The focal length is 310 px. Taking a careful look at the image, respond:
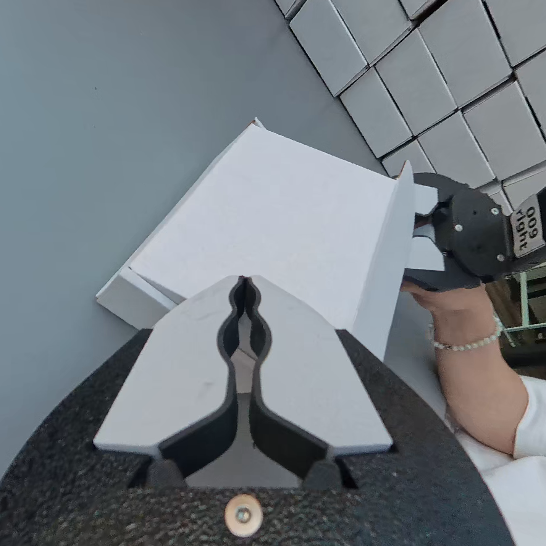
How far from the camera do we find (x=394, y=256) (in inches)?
7.75

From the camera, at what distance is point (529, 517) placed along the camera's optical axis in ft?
1.09

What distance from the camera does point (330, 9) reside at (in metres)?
0.41

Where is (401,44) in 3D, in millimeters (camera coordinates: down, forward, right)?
(-267, 415, 148)

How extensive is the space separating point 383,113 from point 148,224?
392mm

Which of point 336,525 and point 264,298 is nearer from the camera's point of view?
point 336,525

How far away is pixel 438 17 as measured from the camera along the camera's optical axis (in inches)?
15.35

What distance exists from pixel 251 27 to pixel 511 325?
155.18 inches

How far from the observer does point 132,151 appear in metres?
0.22

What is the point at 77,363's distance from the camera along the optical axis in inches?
5.83

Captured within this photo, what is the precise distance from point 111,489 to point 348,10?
20.03 inches

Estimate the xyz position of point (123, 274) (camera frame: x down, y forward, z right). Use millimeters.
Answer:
(2, 138, -71)

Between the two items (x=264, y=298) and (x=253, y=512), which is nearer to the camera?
(x=253, y=512)

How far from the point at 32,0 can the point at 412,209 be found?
287mm

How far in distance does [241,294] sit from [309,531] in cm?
8.2

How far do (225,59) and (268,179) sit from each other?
0.20 m

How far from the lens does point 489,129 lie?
0.43 metres

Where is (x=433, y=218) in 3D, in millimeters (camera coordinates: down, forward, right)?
(-42, 276, 131)

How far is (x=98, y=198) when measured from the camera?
7.42 inches

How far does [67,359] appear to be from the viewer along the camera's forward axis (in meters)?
0.15
